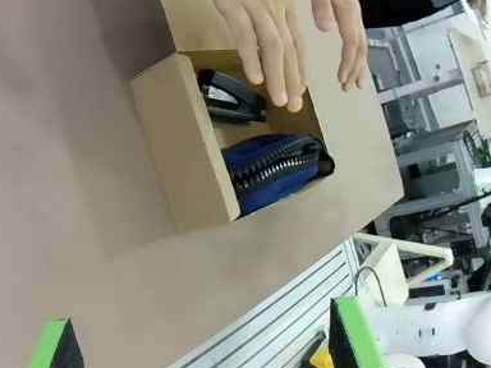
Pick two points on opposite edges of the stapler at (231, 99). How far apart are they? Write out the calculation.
True span: about 5.7 cm
Endpoints: (229, 121), (233, 78)
Apparent span = sqrt((233 - 229)^2 + (121 - 78)^2) = 43 px
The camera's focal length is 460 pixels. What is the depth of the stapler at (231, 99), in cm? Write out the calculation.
Depth = focal length * true span / apparent span = 460 * 5.7 / 43 = 61.0 cm
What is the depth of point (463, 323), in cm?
75.3
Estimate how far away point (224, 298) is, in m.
0.549
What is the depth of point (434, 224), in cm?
260.7
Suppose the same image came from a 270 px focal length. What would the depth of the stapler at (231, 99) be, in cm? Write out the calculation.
Depth = focal length * true span / apparent span = 270 * 5.7 / 43 = 35.8 cm
